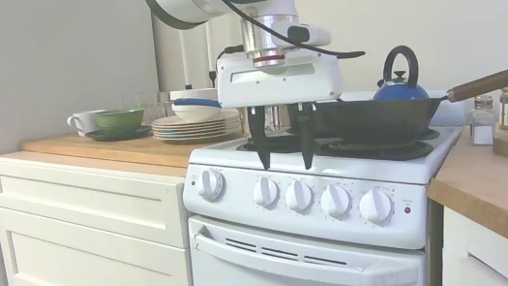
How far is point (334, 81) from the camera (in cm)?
52.7
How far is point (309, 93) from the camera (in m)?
0.54
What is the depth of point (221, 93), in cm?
60.3
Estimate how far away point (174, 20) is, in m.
0.54
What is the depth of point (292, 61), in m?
0.55
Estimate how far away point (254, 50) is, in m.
0.54
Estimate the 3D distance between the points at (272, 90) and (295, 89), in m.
0.04
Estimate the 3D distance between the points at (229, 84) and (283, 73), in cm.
9.3
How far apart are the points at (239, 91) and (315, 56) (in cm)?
13.8
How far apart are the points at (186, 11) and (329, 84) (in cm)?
21.4
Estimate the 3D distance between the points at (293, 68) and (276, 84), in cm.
3.6
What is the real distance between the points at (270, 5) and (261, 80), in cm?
11.0
